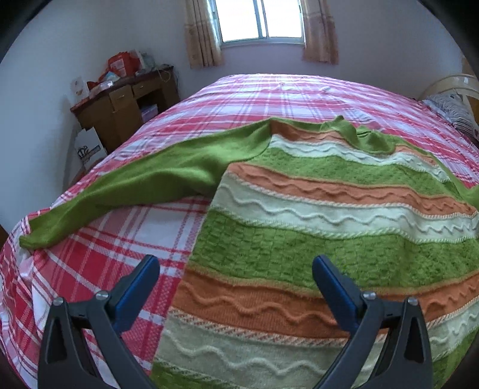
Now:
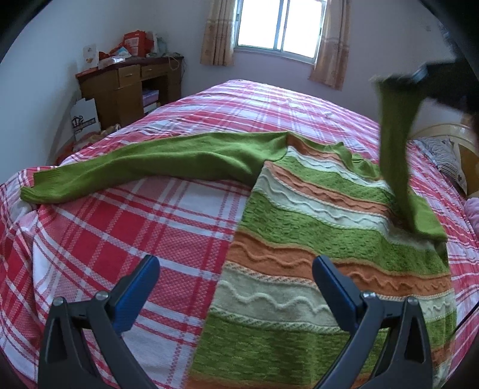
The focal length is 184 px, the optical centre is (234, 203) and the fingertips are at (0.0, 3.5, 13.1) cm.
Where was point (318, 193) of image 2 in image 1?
[309, 190]
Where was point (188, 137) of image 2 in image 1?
[155, 154]
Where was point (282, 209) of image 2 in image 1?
[252, 225]
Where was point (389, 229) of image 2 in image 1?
[414, 221]
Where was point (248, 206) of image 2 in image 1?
[200, 232]
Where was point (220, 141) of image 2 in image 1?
[189, 149]
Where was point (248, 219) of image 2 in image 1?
[198, 251]
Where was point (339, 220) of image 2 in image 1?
[340, 226]
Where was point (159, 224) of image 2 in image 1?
[117, 262]
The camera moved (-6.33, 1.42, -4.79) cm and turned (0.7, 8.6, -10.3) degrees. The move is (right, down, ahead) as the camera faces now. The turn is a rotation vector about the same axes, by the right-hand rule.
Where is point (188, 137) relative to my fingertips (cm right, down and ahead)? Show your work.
In image 1: (155, 154)
Lens distortion: small
Without the rotation = (155, 154) rotated by (-0.7, -8.6, 10.3) degrees = (131, 136)
Disparity in x = 131 − 188 = -57 px
Pixels from centre = 131 − 234 = -103 px
Depth = (focal length × move right − pixels from centre × move ahead) ÷ disparity = (184 × (-6.33) − (-103) × (-4.79)) ÷ (-57) = (-1164.72 − 493.37) ÷ (-57) = -1658.09 ÷ (-57) = 29.1 cm
Right of the camera ≈ -7.8 cm
Down from the camera ≈ -11.2 cm
Offset = (right, down, depth) − fingertips = (-7.8, -11.2, 29.1) − (0.0, 3.5, 13.1) = (-7.8, -14.7, 16.0) cm
Is that point where the fingertips would close? no
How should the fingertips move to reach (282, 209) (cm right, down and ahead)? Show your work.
In image 1: (252, 225)
Lens distortion: small
Without the rotation = (252, 225) rotated by (-0.7, -8.6, 10.3) degrees = (220, 228)
Disparity in x = 220 − 282 = -62 px
Pixels from centre = 220 − 234 = -14 px
Depth = (focal length × move right − pixels from centre × move ahead) ÷ disparity = (184 × (-6.33) − (-14) × (-4.79)) ÷ (-62) = (-1164.72 − 67.06) ÷ (-62) = -1231.78 ÷ (-62) = 19.9 cm
Right of the camera = (x − centre x) × depth ÷ focal length = (282 − 234) × 19.9 ÷ 184 = 5.2 cm
Down from the camera = (y − centre y) × depth ÷ focal length = (209 − 203) × 19.9 ÷ 184 = 0.6 cm
Offset = (right, down, depth) − fingertips = (5.2, 0.6, 19.9) − (0.0, 3.5, 13.1) = (5.2, -2.9, 6.8) cm
Is that point where the fingertips would close? no
